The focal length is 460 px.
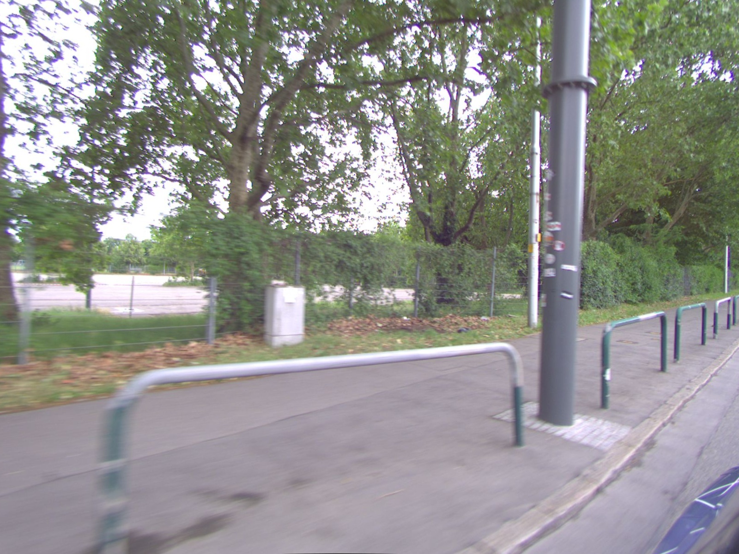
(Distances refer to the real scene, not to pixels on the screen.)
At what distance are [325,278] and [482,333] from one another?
143 inches

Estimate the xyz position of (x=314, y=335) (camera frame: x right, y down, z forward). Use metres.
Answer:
(-1.02, 1.04, 8.39)

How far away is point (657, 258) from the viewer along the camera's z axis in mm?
23949

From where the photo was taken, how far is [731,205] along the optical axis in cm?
2869

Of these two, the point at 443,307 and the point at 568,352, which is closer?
the point at 568,352

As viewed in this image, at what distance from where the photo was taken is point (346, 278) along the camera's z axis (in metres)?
11.4

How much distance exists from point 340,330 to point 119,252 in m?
5.01

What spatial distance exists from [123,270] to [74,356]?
152 centimetres

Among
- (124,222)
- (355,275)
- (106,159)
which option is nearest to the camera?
(124,222)

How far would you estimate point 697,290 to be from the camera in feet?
111

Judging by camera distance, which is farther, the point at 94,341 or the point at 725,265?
the point at 725,265

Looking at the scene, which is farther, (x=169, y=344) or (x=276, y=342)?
(x=276, y=342)

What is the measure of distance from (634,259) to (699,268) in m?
17.8

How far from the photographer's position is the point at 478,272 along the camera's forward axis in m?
13.9

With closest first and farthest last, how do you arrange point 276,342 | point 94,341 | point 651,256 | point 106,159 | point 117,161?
point 94,341 < point 276,342 < point 106,159 < point 117,161 < point 651,256

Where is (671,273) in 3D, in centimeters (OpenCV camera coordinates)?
(1629, -22, 2595)

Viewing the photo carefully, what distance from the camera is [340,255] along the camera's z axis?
35.2ft

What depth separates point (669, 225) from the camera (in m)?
27.6

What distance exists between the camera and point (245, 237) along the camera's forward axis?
7493 mm

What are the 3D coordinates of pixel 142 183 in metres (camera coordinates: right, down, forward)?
(-9.24, -3.67, 18.08)

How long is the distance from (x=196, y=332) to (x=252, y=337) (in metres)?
0.93

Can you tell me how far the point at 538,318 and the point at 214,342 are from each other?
948cm

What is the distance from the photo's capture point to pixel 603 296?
1764 cm
